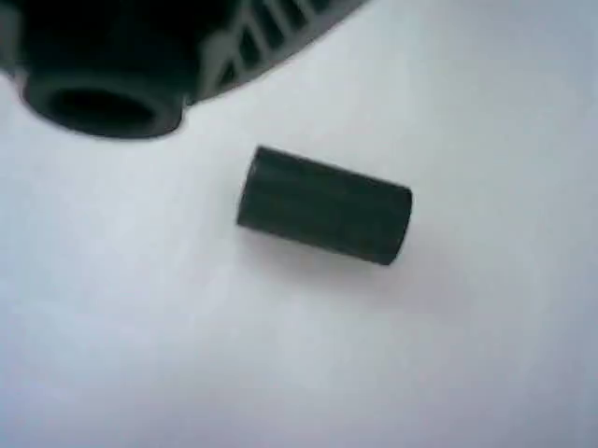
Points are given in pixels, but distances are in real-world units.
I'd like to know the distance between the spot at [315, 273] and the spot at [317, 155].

A string stretched from the spot at [315, 273] to the spot at [317, 155] would measure 6.2 centimeters.

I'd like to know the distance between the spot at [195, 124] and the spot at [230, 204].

A string stretched from the spot at [195, 124] to the spot at [230, 204] would measure 4.3 centimeters.

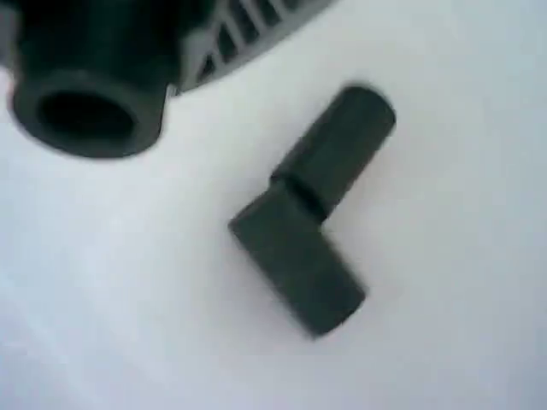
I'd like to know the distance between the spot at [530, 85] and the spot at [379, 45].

A string stretched from the spot at [530, 85] to the spot at [379, 45] would measure 7.0 centimeters.

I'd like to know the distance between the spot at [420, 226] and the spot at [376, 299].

A string stretched from the spot at [420, 226] to the spot at [376, 299] would measure 4.9 centimeters.

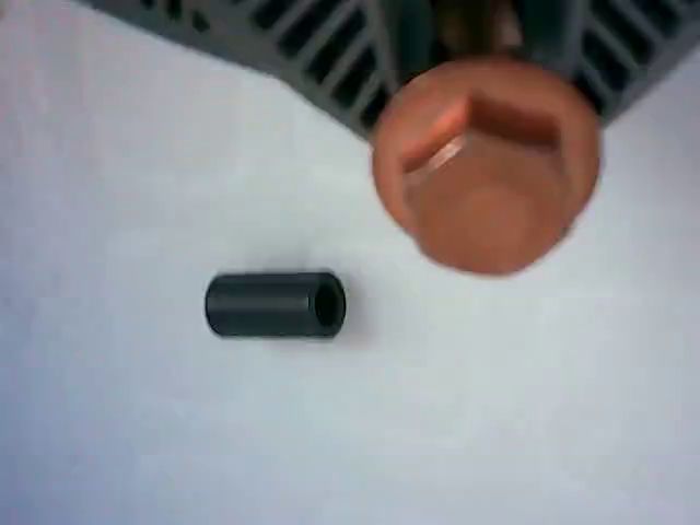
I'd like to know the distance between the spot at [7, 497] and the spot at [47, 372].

A string stretched from the spot at [7, 497] to the spot at [47, 372] would measure 5.0 centimeters.

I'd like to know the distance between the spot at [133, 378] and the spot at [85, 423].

A string stretched from the spot at [133, 378] to the spot at [85, 423] would measure 2.5 centimeters.

